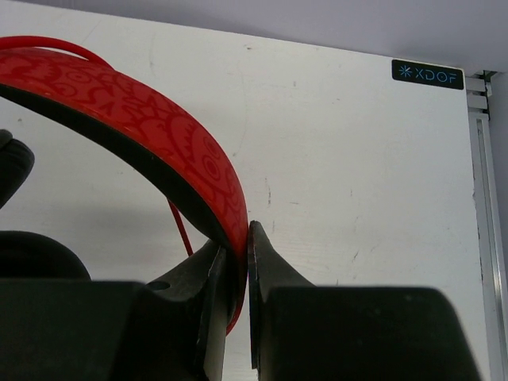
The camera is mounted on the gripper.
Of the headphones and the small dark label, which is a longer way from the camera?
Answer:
The small dark label.
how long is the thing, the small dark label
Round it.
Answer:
4 inches.
